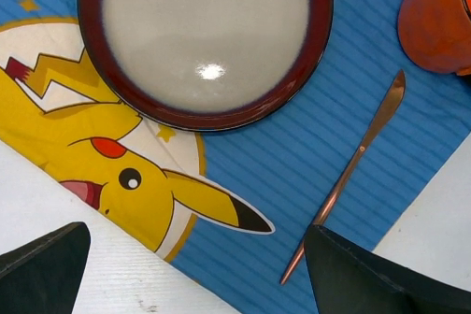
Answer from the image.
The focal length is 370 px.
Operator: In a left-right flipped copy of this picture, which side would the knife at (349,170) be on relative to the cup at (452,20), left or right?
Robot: Right
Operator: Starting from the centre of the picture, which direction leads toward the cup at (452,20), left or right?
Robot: Right
